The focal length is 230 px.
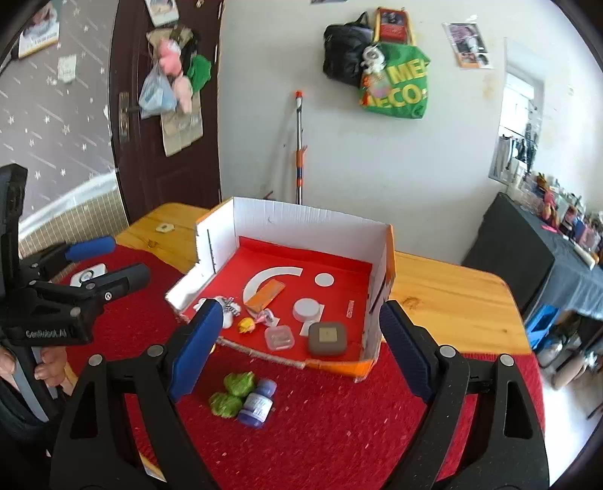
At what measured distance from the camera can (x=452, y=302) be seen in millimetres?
352

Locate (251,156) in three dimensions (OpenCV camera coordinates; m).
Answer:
(-0.323, -0.565, 1.464)

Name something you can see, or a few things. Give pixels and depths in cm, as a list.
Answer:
- red cloth [339,415]: 20.3 cm
- small purple bottle [258,403]: 19.3 cm

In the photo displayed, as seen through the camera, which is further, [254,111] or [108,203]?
[254,111]

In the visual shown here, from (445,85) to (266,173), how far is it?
1220 mm

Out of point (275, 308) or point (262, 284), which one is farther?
point (262, 284)

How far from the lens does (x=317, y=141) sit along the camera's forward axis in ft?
4.090

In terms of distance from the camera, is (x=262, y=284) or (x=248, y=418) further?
(x=262, y=284)

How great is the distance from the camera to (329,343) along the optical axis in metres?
0.260

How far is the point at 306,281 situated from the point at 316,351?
14.6 centimetres

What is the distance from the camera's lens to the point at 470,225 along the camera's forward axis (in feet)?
3.624

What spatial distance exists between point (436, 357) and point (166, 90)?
130.7 cm

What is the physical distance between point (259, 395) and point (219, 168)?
1.670 meters

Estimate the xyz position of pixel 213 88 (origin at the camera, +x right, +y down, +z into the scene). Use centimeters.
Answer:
(-57.3, -101.8, 123.3)

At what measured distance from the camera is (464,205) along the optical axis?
106.8cm

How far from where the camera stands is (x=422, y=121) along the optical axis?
0.953m

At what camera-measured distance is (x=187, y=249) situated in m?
0.452

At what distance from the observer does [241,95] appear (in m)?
1.256
